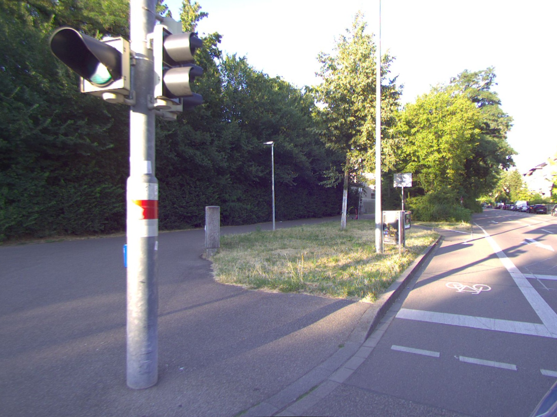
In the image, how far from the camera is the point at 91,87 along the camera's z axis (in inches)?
110

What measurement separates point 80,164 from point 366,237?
11.6m

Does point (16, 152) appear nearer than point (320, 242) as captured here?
No

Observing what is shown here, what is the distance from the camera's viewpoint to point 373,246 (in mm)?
9697

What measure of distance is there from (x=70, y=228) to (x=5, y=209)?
217cm

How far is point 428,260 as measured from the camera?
976cm

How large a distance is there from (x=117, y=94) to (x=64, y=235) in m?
13.5

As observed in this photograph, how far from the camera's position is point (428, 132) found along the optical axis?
29.6 meters

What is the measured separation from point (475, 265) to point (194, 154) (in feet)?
48.9

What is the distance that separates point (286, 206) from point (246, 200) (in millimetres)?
6037

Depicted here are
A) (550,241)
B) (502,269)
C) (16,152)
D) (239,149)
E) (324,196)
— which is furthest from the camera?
(324,196)

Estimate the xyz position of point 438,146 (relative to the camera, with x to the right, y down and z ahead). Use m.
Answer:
(16.48, -6.14, 34.62)

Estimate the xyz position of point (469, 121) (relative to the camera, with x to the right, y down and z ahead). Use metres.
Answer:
(15.70, -6.94, 27.62)

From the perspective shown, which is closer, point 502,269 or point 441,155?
point 502,269

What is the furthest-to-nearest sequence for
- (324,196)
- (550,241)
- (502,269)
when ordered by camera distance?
(324,196) > (550,241) > (502,269)

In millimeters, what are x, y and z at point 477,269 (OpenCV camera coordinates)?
(4780, 1404, 8101)

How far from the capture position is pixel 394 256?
8638 mm

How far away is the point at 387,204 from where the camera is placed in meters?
38.1

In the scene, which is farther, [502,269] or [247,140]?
[247,140]

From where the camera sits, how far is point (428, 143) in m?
29.3

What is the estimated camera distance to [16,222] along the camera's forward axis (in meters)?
12.5

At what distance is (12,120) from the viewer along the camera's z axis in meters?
11.6

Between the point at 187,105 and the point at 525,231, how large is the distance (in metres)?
20.0
